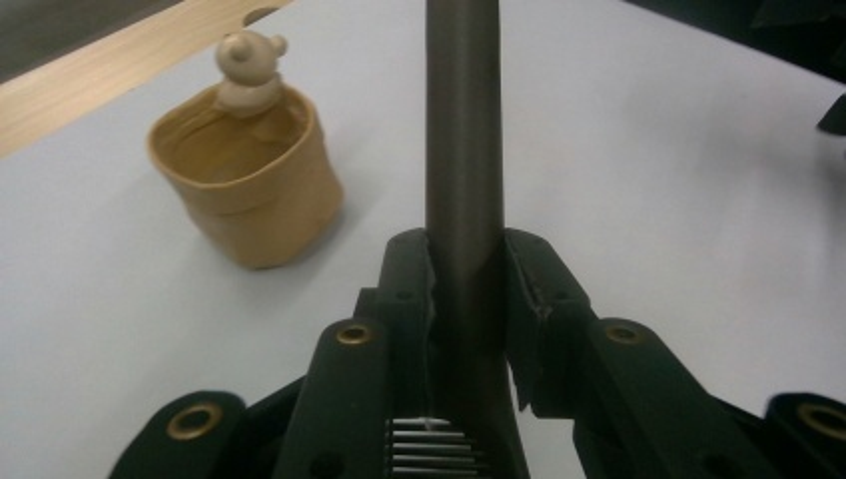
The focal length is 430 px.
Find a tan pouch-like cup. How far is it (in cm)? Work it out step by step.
Pixel: (216, 154)
Endpoints: (204, 91), (308, 244)
Span in the image = sqrt((308 - 204)^2 + (244 - 91)^2) = 185 px
True span: about 9.3 cm
Depth = focal length * true span / span in the image = 430 * 9.3 / 185 = 21.6 cm
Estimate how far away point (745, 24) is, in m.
0.434
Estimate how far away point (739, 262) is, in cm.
28.4
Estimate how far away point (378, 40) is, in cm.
37.6
